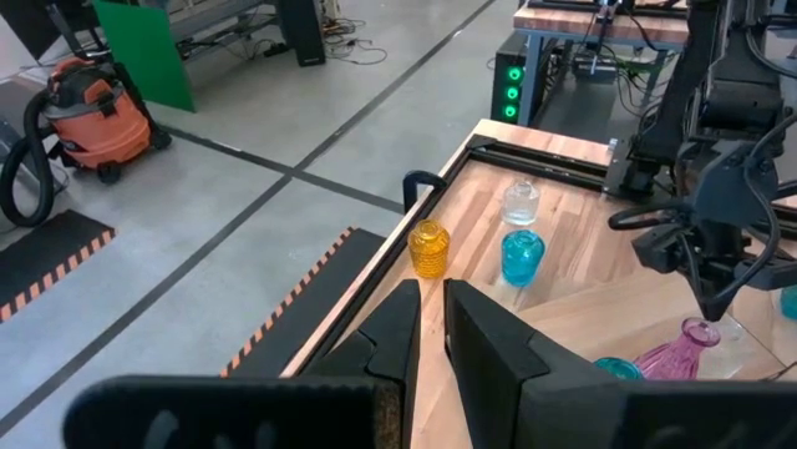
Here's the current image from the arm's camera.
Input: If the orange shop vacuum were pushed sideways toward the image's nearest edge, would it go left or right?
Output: Left
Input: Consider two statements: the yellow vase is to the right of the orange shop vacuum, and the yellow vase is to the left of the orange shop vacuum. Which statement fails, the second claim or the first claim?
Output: The second claim
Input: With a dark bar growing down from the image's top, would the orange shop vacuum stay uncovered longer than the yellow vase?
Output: No
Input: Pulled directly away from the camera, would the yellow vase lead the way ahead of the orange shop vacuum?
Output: No
